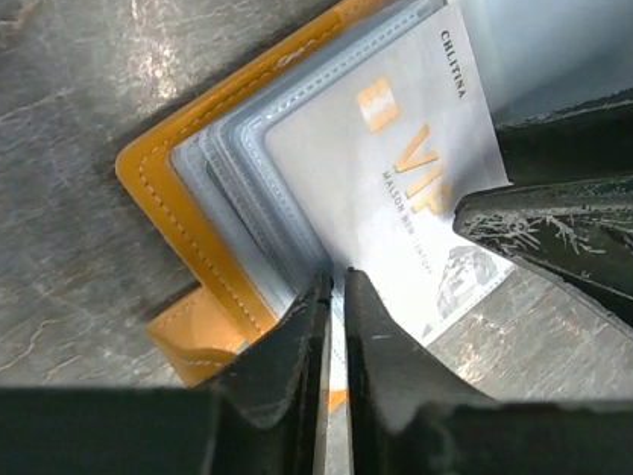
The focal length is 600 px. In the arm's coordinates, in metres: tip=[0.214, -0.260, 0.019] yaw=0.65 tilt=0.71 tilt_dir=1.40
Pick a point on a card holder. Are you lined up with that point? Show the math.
Card holder: pixel (228, 296)
Spot straight below the gripper: (309, 268)
Gap right in the image: about -0.024 m
Gap up in the image: about 0.001 m
Image right, in the arm's axes = (cos(yaw), sin(yaw)) = (cos(0.65), sin(0.65)) = (0.796, 0.605)
Image up, in the arm's axes = (-sin(yaw), cos(yaw)) = (-0.605, 0.796)
Move = gap right * image right + gap up * image up = -0.024 * (0.796, 0.605) + 0.001 * (-0.605, 0.796) = (-0.020, -0.014) m
Target = tip + move = (0.214, -0.260) + (-0.020, -0.014) = (0.194, -0.274) m
Distance to move = sqrt((-0.020)^2 + (-0.014)^2) = 0.024 m
Lined up (within 0.02 m)? 0.024 >= 0.02, so no
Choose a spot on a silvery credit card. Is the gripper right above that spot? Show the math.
Silvery credit card: pixel (399, 137)
Spot straight below the gripper: (309, 268)
Gap right in the image: about 0.017 m
Gap up in the image: about 0.037 m
Image right, in the arm's axes = (cos(yaw), sin(yaw)) = (cos(0.65), sin(0.65)) = (0.796, 0.605)
Image up, in the arm's axes = (-sin(yaw), cos(yaw)) = (-0.605, 0.796)
Move = gap right * image right + gap up * image up = 0.017 * (0.796, 0.605) + 0.037 * (-0.605, 0.796) = (-0.009, 0.040) m
Target = tip + move = (0.214, -0.260) + (-0.009, 0.040) = (0.205, -0.220) m
Distance to move = sqrt((-0.009)^2 + 0.040^2) = 0.041 m
Lined up (within 0.02 m)? 0.041 >= 0.02, so no
